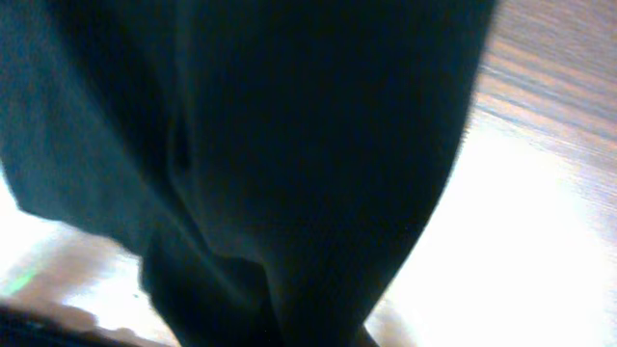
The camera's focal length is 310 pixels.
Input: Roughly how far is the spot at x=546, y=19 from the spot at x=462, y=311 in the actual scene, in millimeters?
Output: Around 216 millimeters.
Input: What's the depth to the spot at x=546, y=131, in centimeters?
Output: Around 19.0 centimeters.
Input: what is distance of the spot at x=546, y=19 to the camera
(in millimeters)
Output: Maybe 166 millimeters.
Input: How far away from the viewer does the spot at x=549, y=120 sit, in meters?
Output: The spot at x=549, y=120 sits about 0.188 meters away.
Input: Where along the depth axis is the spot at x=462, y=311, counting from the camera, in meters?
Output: About 0.255 meters.
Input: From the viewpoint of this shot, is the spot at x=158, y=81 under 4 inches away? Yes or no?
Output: no
